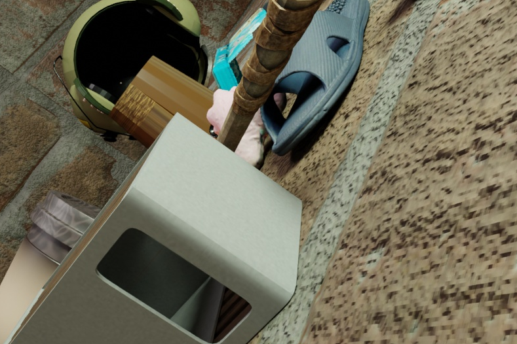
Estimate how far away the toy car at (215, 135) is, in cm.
71.7
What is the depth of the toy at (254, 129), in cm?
66.0
